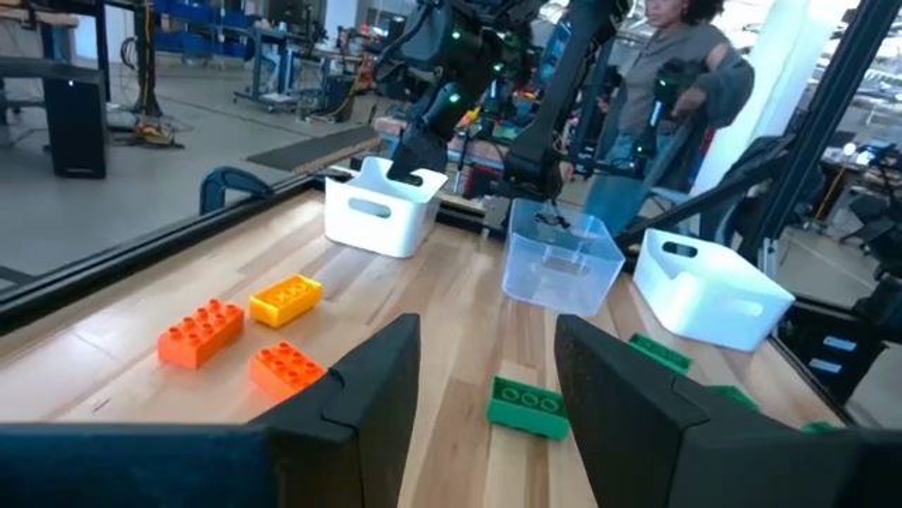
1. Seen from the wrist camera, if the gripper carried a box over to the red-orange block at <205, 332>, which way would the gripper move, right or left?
left
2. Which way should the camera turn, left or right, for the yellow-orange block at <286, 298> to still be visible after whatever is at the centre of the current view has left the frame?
left
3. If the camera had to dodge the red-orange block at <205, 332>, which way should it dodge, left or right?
right
